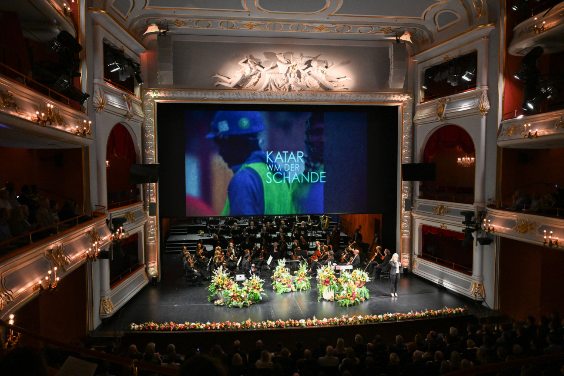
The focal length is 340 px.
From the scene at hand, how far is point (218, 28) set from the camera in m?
11.6

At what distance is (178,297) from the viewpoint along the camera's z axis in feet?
34.6

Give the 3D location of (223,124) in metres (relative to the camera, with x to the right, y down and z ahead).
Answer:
(-2.16, -2.35, 12.62)

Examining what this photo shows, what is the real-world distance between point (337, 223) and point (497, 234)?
9.36 m

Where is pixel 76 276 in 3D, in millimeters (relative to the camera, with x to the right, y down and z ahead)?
(-5007, 2150, 8344)

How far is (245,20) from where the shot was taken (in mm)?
11266

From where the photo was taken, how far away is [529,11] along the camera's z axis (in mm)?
9164

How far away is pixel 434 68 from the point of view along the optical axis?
12219 millimetres

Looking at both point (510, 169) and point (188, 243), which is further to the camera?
point (188, 243)

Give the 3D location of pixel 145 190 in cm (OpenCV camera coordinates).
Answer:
(-473, 8, 1184)

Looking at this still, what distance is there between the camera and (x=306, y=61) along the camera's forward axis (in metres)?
12.5

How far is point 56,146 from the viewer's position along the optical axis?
24.9ft

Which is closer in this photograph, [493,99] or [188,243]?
[493,99]

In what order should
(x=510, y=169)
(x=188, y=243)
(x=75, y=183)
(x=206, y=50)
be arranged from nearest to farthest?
1. (x=75, y=183)
2. (x=510, y=169)
3. (x=206, y=50)
4. (x=188, y=243)

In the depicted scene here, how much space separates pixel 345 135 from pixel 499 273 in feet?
22.3

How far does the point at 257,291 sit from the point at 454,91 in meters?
9.58

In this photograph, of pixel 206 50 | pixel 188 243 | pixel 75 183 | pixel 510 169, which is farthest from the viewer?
pixel 188 243

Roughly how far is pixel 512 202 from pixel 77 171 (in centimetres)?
1128

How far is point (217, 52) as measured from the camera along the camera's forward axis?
482 inches

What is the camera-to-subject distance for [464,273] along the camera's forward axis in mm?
10680

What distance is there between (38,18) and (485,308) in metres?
13.2

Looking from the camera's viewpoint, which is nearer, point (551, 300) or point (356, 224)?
point (551, 300)

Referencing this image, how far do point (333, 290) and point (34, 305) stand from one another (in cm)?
747
